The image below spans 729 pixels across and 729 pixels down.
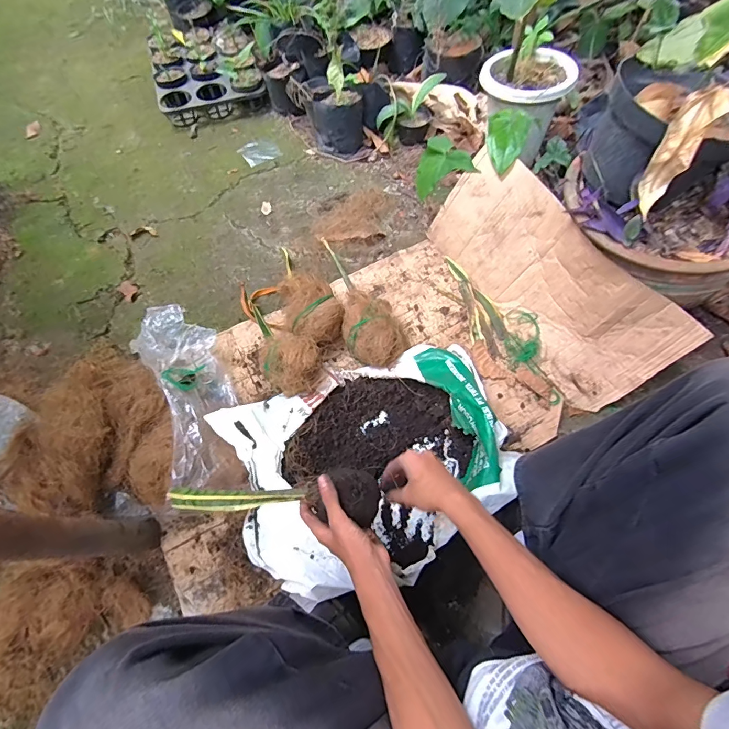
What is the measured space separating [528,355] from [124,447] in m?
0.753

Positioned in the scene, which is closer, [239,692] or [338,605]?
[239,692]

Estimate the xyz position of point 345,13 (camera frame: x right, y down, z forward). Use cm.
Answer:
(-6.0, -110.8, 131.2)

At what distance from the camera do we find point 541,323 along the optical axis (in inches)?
32.36

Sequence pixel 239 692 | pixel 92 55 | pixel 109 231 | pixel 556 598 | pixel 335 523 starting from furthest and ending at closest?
1. pixel 92 55
2. pixel 109 231
3. pixel 335 523
4. pixel 556 598
5. pixel 239 692

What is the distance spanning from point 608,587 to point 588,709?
0.095 m

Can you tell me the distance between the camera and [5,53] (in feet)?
4.942

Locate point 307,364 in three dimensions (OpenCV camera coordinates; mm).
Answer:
(-100, 0, 729)

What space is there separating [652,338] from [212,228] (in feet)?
3.238

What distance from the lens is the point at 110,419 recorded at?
28.05 inches

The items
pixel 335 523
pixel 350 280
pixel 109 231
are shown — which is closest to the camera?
pixel 335 523

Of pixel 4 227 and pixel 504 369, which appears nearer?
pixel 504 369

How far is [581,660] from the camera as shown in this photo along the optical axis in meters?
0.358

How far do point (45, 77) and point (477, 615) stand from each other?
2.029 metres

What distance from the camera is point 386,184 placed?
1.092 m

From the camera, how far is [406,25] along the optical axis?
124.7 cm

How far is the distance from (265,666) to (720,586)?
335 mm

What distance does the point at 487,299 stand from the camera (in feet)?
2.870

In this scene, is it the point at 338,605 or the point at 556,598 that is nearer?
the point at 556,598

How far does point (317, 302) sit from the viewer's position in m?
0.792

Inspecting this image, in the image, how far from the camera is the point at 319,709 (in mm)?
309

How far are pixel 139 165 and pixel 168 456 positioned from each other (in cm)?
94.2

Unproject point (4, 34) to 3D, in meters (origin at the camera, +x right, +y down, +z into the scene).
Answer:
(-1.371, -1.257, 1.583)
